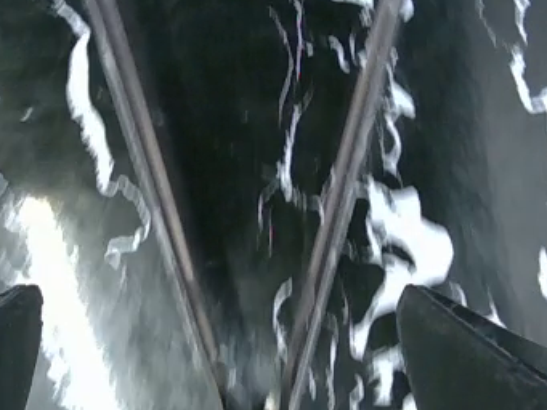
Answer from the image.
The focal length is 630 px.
Pixel column 433, row 210 lies at roughly 8.1 inches from the camera.
Pixel column 116, row 228 appears at a camera distance of 8.1 inches.
From where the picture was taken, pixel column 135, row 4 is about 7.5 inches away.
Looking through the camera, pixel column 69, row 340 is about 8.4 inches away.
